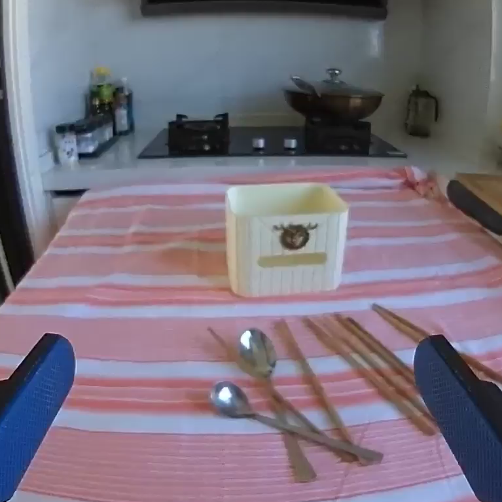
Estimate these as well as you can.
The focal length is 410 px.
The horizontal direction the pink-and-white striped cloth @ <142, 491> must move in the image to reach the cream storage box @ <284, 233> is right.
Left/right direction to push the pink-and-white striped cloth @ <142, 491> to the wok: right.
the wok is the destination; in depth from the camera, the pink-and-white striped cloth @ <142, 491> goes farther
the depth move for the wok to reach the cream storage box @ <284, 233>, relative to the camera, is closer
Looking at the image, the wok is positioned relative to the pink-and-white striped cloth @ <142, 491> in this vertical direction: up.
The vertical direction in the picture that takes the cream storage box @ <284, 233> to the pink-and-white striped cloth @ <142, 491> is down.
